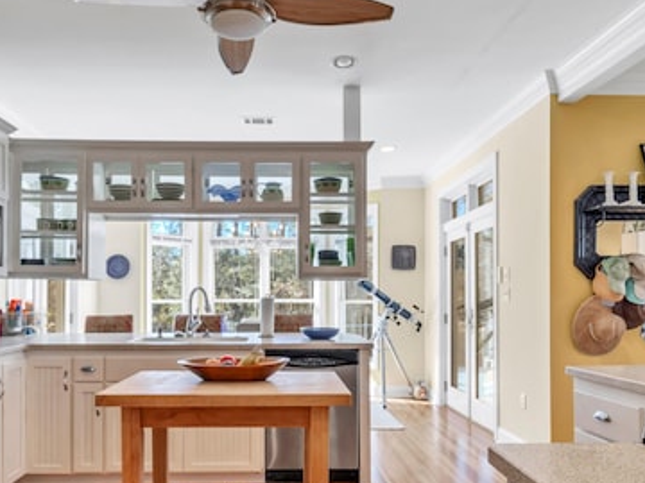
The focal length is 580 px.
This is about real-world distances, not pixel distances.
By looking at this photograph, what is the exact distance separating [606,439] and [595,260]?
2.10 m

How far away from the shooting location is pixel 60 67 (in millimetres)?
3924

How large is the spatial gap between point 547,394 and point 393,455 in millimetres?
1190

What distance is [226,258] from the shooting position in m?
7.28

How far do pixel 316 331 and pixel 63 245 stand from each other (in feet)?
6.41

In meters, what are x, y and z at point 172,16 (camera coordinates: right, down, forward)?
(-0.80, -1.19, 3.22)

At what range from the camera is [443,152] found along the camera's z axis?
20.6ft

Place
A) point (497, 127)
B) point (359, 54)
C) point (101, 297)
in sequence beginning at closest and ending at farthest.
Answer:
point (359, 54), point (497, 127), point (101, 297)

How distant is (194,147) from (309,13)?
6.56 ft

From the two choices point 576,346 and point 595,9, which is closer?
point 595,9

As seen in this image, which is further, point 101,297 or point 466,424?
point 101,297

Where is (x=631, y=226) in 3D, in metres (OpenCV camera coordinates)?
(2.06, -0.09, 3.99)

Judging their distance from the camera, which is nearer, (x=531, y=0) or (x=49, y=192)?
(x=531, y=0)

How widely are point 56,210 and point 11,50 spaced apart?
1099 mm

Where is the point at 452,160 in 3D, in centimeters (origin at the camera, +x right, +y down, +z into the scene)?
(137, -84, 636)

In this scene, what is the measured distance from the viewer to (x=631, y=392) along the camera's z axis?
2.01 m

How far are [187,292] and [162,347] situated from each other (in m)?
3.64

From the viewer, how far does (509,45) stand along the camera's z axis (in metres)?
3.68

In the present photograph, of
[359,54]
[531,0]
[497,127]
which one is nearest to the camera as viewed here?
[531,0]

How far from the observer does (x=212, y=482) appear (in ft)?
11.4

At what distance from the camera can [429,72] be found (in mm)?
4100

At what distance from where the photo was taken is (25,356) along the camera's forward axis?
3.44m

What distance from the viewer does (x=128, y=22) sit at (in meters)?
3.29
